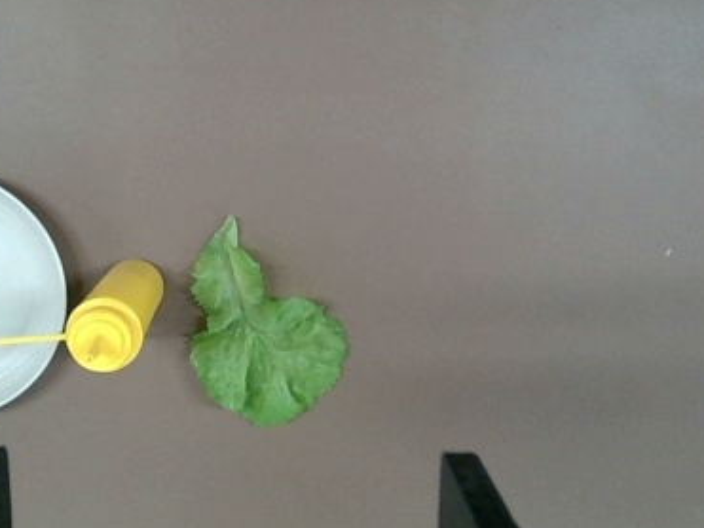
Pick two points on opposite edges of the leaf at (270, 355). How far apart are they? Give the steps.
Physical size ≈ 14.0 cm
Opposite edges: (193, 280), (315, 399)
Size in pixels = √((315 - 193)² + (399 - 280)²) = 170 px
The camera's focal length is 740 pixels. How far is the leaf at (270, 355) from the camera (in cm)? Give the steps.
Depth = focal length · physical size / size in pixels = 740 · 14.0 / 170 = 60.9 cm
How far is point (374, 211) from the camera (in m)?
0.596
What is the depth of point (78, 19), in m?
0.571
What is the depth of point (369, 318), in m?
0.605
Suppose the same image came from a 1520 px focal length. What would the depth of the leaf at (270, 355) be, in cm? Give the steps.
Depth = focal length · physical size / size in pixels = 1520 · 14.0 / 170 = 125.2 cm
